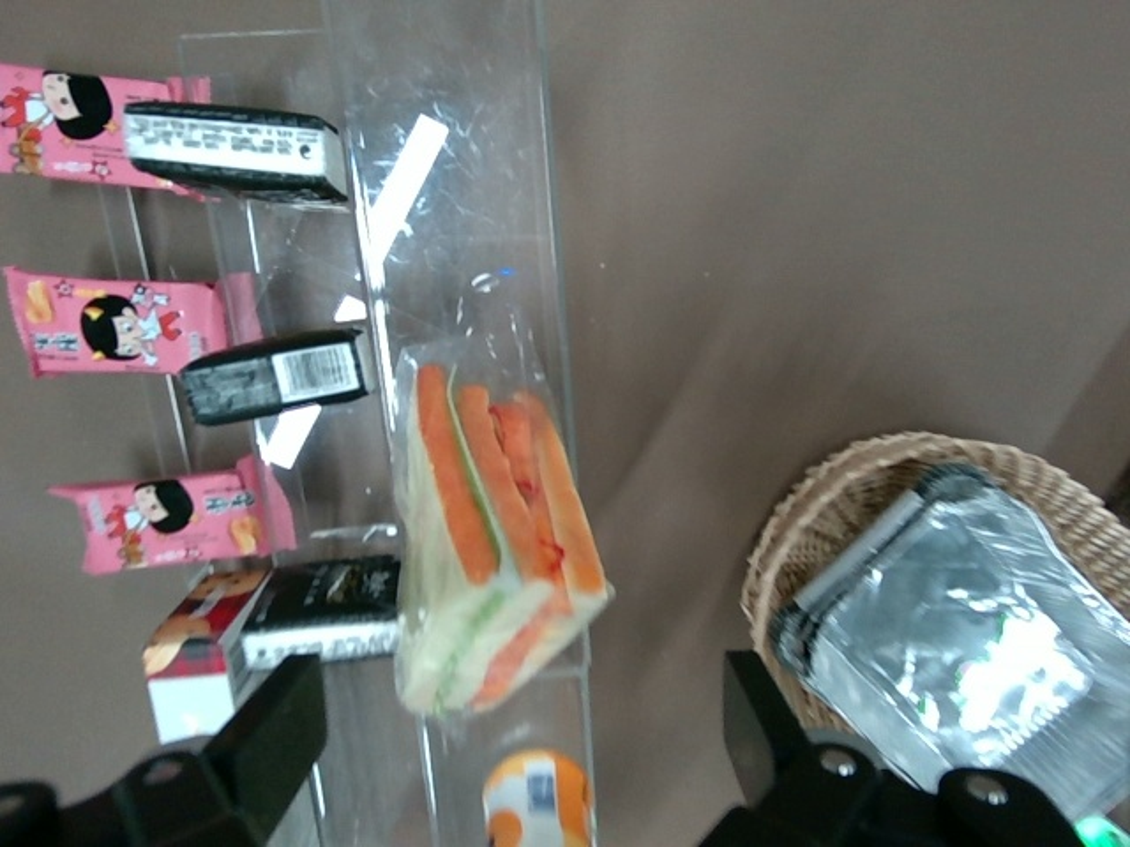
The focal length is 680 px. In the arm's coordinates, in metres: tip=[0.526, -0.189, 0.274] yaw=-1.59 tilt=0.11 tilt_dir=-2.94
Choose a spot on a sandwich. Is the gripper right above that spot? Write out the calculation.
Sandwich: pixel (495, 537)
Spot straight below the gripper: (534, 596)
Gap right in the picture ≈ -0.011 m
Gap up in the picture ≈ 0.012 m
Picture right, in the arm's axes = (cos(yaw), sin(yaw)) = (cos(-1.59), sin(-1.59)) = (-0.019, -1.000)
Picture up, in the arm's axes = (-sin(yaw), cos(yaw)) = (1.000, -0.019)
Move = gap right × picture right + gap up × picture up = -0.011 × (-0.019, -1.000) + 0.012 × (1.000, -0.019) = (0.012, 0.011) m
New position = tip + move = (0.526, -0.189) + (0.012, 0.011) = (0.538, -0.178) m
Distance to move = √(0.012² + 0.011²) = 0.016 m
Lined up (within 0.02 m)? 0.016 < 0.02, so yes
